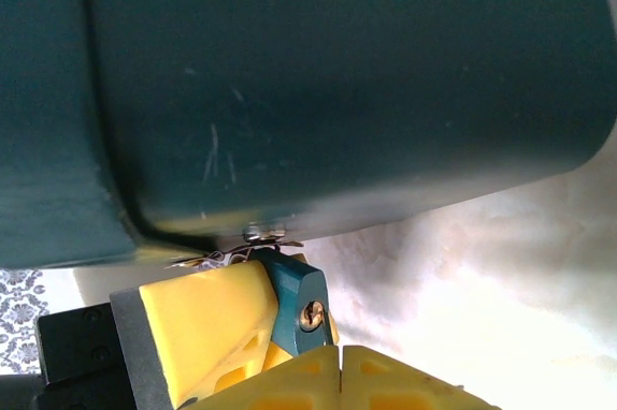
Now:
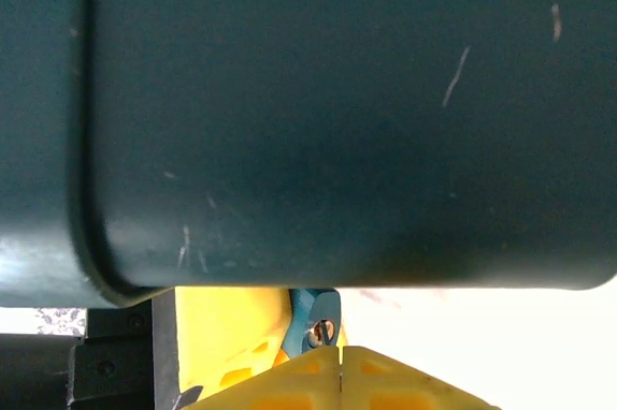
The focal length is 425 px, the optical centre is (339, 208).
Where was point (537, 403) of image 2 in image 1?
[481, 379]
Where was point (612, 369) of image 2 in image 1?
[538, 326]
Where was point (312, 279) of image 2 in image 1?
moved
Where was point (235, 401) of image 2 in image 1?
on the gripper
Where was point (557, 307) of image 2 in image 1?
[484, 272]
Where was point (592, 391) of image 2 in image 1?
[525, 354]
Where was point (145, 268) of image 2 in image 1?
moved
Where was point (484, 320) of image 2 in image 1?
[425, 302]
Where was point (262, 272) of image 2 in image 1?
moved
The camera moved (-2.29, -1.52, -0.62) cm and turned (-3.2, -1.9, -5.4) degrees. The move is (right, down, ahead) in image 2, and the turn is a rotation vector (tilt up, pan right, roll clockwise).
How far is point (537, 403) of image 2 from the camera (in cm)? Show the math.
Match in image 1: (481, 379)
Lens distortion: small
With the camera's turn undone = (481, 379) rotated by (3.2, 1.9, 5.4) degrees = (478, 367)
Parallax in x = 478 - 537 = -59 px
Pixels from centre = 478 - 339 = 139 px
Depth = (focal length * move right - pixels from centre * move ahead) / parallax = (425 * (-2.29) - 139 * (-0.62)) / (-59) = (-973.25 - (-86.18)) / (-59) = -887.07 / (-59) = 15.0 cm
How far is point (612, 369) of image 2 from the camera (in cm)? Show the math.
Match in image 1: (538, 326)
Lens distortion: small
With the camera's turn undone = (538, 326) rotated by (3.2, 1.9, 5.4) degrees = (541, 321)
Parallax in x = 541 - 612 = -71 px
Pixels from centre = 541 - 339 = 202 px
Depth = (focal length * move right - pixels from centre * move ahead) / parallax = (425 * (-2.29) - 202 * (-0.62)) / (-71) = (-973.25 - (-125.24)) / (-71) = -848.01 / (-71) = 11.9 cm
